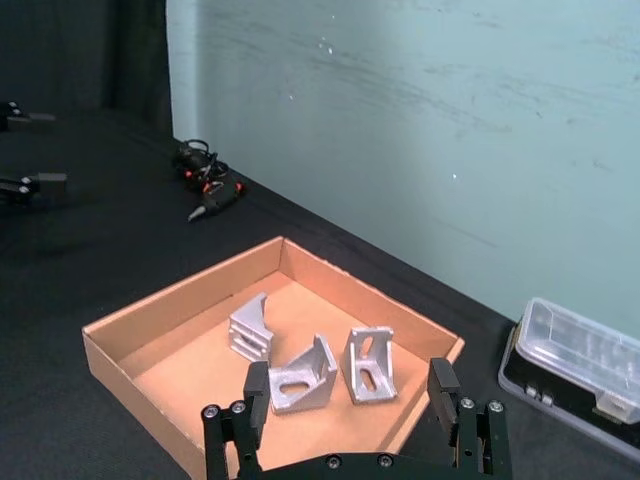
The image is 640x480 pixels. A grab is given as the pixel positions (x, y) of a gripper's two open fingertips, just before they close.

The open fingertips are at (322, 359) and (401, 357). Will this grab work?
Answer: Yes

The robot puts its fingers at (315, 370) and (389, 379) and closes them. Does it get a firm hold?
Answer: No

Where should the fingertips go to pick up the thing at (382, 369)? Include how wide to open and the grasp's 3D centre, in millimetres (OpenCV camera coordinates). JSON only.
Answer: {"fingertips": [[333, 369], [397, 362]], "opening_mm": 56, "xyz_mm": [38, 99, 311]}

